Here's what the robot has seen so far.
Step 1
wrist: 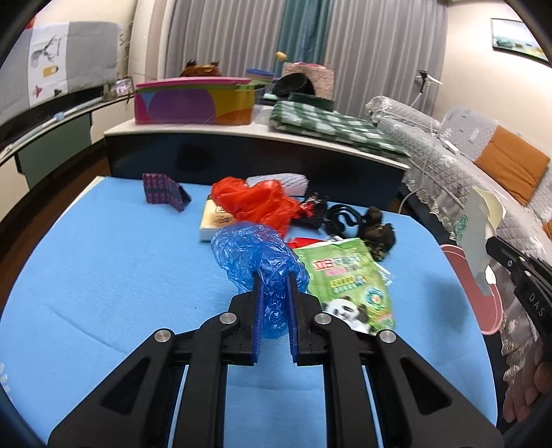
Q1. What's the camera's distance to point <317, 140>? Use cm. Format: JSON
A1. {"estimate_cm": 32.2}

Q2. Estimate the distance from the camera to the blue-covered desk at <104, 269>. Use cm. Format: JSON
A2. {"estimate_cm": 18.7}

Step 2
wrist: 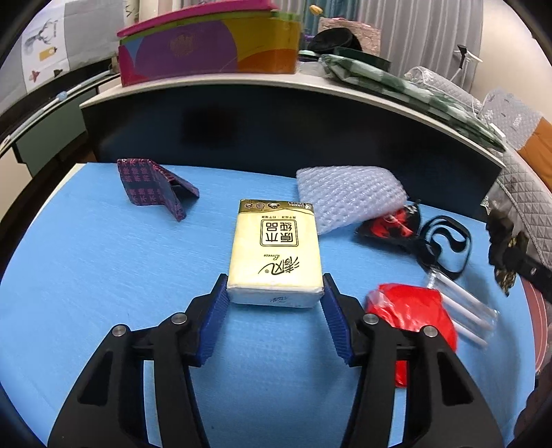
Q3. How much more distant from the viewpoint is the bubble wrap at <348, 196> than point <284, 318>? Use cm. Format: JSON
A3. {"estimate_cm": 3.2}

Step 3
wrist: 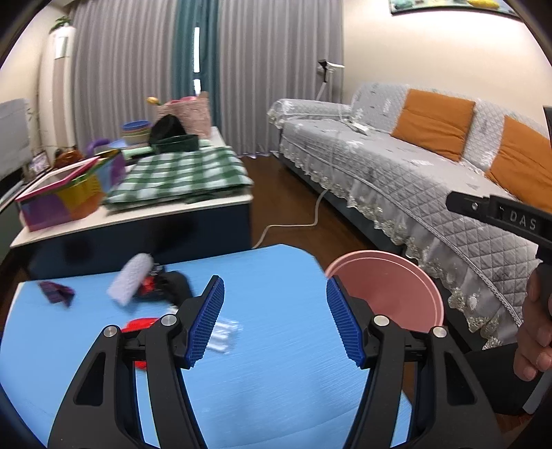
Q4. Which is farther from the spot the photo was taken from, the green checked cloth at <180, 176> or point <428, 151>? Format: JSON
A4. {"estimate": "point <428, 151>"}

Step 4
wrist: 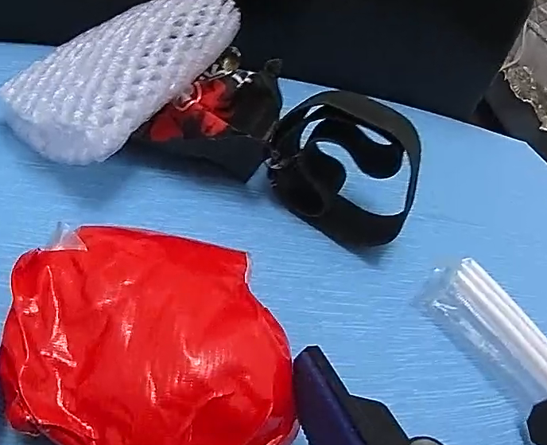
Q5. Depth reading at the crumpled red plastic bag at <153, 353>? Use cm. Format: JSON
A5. {"estimate_cm": 10.0}

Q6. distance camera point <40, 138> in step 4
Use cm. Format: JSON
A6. {"estimate_cm": 15.2}

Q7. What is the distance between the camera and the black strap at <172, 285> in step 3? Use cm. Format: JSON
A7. {"estimate_cm": 24.3}

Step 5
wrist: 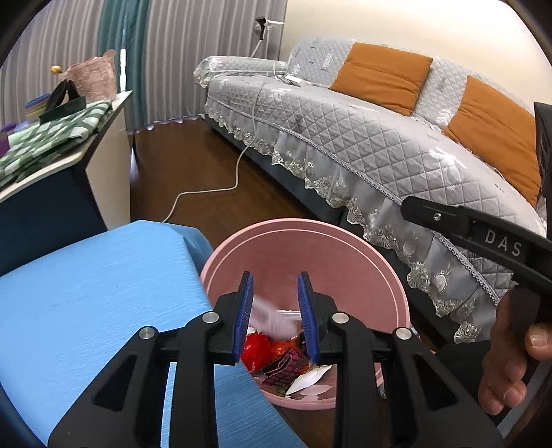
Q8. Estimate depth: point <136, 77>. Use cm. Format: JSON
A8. {"estimate_cm": 115.4}

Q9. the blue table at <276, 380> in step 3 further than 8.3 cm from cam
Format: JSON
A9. {"estimate": true}

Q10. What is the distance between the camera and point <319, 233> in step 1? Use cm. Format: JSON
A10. {"estimate_cm": 29.9}

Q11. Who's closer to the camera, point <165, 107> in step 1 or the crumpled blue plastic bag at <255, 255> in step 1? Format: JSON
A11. {"estimate": "crumpled blue plastic bag at <255, 255> in step 1"}

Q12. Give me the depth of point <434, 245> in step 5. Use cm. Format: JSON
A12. {"estimate_cm": 34.8}

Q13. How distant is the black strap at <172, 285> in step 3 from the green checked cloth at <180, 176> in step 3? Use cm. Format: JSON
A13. {"estimate_cm": 22.0}

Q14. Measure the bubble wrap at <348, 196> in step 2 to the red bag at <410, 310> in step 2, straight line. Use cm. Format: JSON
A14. {"estimate_cm": 9.5}

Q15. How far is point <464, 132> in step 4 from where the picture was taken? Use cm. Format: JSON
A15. {"estimate_cm": 27.8}

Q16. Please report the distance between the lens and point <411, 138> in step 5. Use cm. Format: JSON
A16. {"estimate_cm": 35.1}

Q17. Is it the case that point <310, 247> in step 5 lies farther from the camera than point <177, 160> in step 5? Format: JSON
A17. {"estimate": false}

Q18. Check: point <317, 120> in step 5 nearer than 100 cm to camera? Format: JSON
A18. {"estimate": true}

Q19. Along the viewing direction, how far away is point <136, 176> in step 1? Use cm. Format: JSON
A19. {"estimate_cm": 34.5}

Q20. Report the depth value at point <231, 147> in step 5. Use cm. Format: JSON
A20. {"estimate_cm": 119.3}

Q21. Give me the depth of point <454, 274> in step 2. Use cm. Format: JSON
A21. {"estimate_cm": 13.9}

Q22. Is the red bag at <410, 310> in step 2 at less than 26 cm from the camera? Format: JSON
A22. {"estimate": true}

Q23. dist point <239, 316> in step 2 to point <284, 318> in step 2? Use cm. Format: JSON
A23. {"estimate_cm": 2.8}

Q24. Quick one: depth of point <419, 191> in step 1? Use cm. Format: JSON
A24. {"estimate_cm": 90.2}

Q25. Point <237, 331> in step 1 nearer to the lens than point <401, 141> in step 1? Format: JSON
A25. {"estimate": true}

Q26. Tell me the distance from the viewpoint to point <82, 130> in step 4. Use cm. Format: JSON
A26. {"estimate_cm": 14.4}

